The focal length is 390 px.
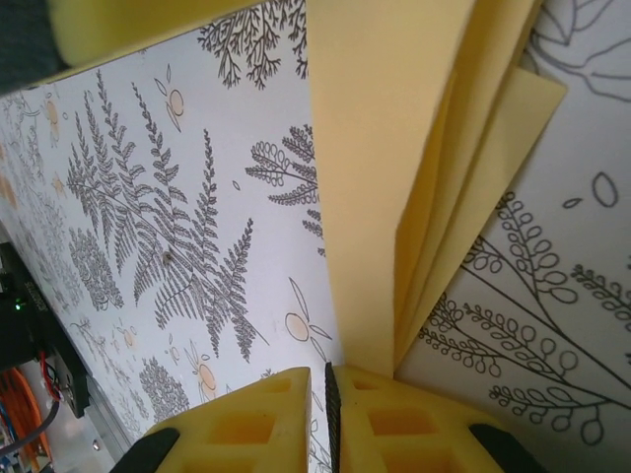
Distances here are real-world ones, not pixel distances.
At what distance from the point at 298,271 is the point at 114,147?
0.104m

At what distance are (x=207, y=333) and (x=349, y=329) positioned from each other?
0.072 m

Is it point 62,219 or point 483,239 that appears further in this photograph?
point 62,219

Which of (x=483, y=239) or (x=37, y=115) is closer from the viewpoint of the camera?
(x=483, y=239)

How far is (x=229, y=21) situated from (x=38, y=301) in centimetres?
36.7

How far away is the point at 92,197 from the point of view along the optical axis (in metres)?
0.186

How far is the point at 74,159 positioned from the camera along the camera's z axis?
18.9 cm

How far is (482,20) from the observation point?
52mm

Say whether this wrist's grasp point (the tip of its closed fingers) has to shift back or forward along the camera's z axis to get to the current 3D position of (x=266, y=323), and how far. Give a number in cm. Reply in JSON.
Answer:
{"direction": "forward", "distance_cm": 1.7}

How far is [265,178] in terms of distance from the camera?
94mm

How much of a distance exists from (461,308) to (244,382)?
0.287ft

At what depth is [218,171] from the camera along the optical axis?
10.8 cm

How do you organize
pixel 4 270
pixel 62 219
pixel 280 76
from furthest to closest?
pixel 4 270 > pixel 62 219 > pixel 280 76

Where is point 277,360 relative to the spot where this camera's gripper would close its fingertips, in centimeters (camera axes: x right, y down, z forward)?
(-1.3, 0.0, 1.9)

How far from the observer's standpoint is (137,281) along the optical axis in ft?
0.568

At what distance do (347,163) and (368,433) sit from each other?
4.8cm

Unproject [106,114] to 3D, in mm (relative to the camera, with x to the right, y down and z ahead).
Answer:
(-82, -47, 149)

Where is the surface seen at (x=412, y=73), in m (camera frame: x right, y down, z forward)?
(0.015, -0.026, 0.061)

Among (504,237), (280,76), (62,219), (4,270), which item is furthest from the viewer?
(4,270)

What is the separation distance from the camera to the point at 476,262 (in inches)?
2.51

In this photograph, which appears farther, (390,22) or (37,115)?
(37,115)

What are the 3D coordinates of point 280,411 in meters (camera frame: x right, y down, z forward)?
(-0.007, 0.031, 0.069)

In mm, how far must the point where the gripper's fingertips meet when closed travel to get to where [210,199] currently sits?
61

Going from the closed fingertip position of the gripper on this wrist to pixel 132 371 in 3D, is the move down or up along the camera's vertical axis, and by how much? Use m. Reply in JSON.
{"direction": "down", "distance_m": 0.040}

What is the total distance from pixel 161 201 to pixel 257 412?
92 mm

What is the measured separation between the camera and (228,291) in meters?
0.121

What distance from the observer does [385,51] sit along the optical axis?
63mm
